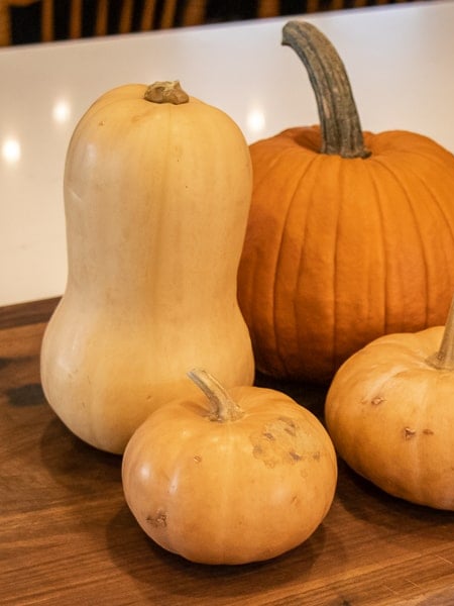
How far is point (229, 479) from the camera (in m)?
0.865
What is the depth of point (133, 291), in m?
0.942
